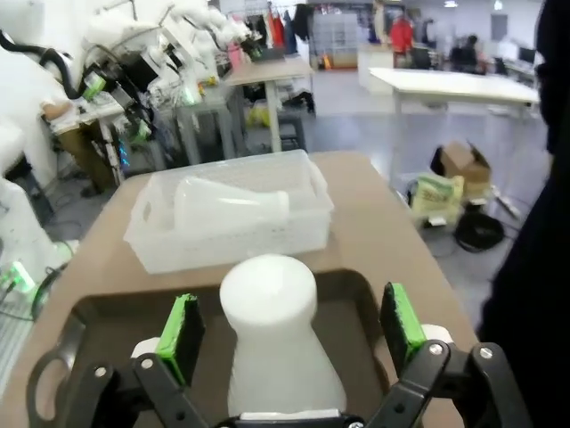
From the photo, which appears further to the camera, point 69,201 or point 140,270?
point 69,201

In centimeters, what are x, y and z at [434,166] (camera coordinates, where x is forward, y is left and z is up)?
(200.6, -100.2, 38.0)

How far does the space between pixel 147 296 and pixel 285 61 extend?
9.352ft

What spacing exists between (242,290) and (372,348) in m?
0.207

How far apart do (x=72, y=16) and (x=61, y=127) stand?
2204 mm

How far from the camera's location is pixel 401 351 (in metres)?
0.102

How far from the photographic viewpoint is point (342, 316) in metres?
0.354

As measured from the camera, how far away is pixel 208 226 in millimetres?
408

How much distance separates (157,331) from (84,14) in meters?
4.601

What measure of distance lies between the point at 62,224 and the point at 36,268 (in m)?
2.212

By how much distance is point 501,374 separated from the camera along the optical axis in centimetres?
7.2

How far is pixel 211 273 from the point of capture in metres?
0.440

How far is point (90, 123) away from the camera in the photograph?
2288 mm

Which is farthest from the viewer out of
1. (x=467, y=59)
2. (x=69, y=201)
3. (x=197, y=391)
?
(x=467, y=59)

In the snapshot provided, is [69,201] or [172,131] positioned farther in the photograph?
[69,201]

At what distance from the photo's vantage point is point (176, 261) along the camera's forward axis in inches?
17.11

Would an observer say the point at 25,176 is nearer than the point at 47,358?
No

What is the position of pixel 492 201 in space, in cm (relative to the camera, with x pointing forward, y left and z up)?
(196.3, -146.8, 14.7)

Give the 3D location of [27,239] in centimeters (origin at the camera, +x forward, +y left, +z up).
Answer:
(58.4, 60.7, -3.9)

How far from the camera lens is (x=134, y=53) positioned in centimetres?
41.3

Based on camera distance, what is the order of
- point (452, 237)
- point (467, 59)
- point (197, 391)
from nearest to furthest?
point (197, 391), point (452, 237), point (467, 59)

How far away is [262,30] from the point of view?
3075 millimetres

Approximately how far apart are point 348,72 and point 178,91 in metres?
4.369
